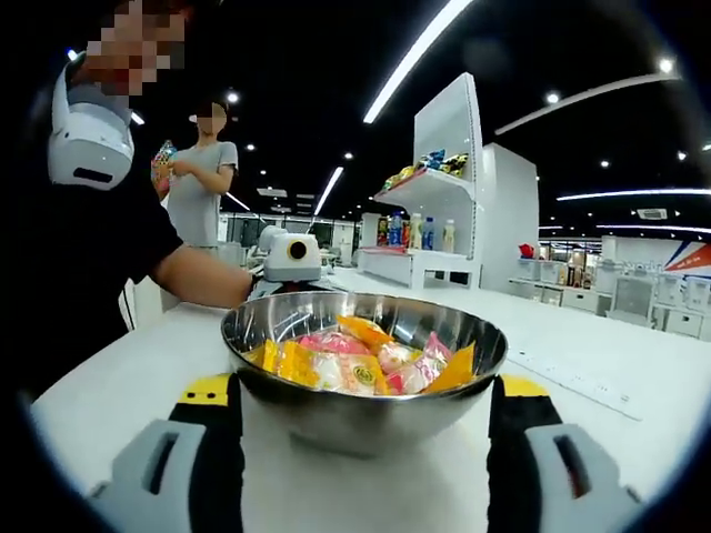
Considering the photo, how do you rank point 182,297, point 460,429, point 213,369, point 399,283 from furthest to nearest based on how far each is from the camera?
point 399,283 > point 182,297 > point 213,369 > point 460,429

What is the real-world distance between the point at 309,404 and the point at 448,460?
0.413ft

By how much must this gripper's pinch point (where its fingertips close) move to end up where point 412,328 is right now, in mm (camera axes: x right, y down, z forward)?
(37, 6, 104)

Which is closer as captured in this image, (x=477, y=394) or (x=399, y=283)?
(x=477, y=394)

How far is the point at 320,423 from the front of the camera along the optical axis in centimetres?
7.3

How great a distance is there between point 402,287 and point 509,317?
51.5cm

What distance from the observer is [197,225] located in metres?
1.035

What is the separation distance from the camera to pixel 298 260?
0.956 ft

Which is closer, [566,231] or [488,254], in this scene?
[488,254]

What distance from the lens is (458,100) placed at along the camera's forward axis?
1.097 meters

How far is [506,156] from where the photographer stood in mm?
2520

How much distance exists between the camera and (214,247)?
1.146m

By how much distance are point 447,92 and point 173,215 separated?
6.192 ft

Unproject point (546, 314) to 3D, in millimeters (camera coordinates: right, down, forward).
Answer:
(560, 145, 561)

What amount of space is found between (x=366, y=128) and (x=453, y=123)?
8.302 feet

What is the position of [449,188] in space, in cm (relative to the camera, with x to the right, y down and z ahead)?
(41.1, -39.4, 105.7)

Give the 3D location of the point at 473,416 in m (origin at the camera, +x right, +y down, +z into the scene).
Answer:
(0.099, 0.136, 0.166)

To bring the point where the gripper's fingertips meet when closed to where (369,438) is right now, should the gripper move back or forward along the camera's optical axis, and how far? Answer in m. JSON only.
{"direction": "back", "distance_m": 0.055}

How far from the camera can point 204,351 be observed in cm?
23.7

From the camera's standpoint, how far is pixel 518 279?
2.241 meters

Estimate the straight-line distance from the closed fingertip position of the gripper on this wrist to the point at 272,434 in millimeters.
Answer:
107

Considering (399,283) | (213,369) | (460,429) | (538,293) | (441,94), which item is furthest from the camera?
(538,293)

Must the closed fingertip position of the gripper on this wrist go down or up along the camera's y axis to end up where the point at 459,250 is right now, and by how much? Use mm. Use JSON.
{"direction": "up", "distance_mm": 146}

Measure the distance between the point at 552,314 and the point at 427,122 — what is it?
153.7 cm

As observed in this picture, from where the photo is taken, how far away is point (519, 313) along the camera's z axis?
585mm

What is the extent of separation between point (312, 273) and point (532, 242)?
11.310 feet

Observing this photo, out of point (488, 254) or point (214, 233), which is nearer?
point (214, 233)
